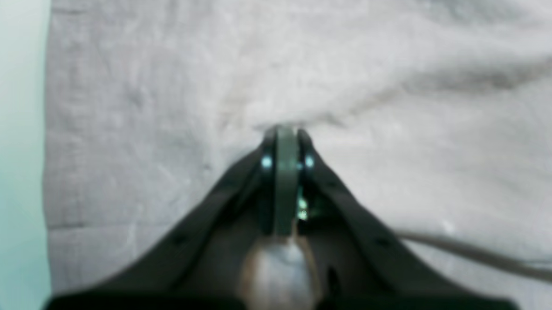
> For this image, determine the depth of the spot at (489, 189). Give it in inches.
4.9
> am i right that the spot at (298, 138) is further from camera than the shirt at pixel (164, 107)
no
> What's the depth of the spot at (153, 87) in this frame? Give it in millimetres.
134
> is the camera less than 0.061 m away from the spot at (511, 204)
no
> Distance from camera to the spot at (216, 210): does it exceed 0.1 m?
no
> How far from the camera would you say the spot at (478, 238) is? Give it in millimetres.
122
